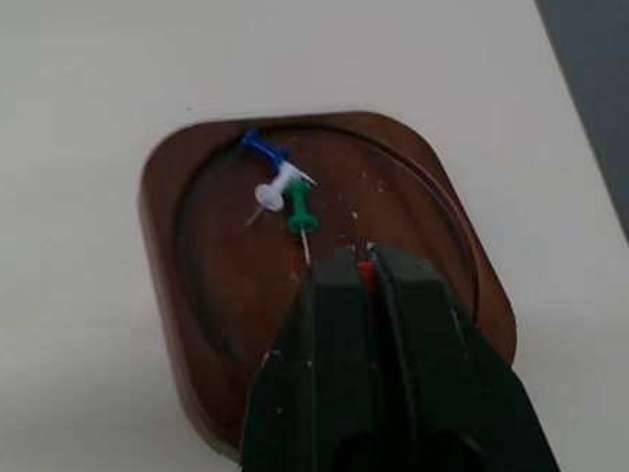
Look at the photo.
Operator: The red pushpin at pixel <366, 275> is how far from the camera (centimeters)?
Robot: 8.5 cm
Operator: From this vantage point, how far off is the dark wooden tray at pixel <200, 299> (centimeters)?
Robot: 13.5 cm
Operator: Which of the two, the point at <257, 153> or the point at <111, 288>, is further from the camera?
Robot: The point at <257, 153>
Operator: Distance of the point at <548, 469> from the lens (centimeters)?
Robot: 5.9 cm
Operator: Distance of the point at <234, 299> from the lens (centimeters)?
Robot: 13.8 cm
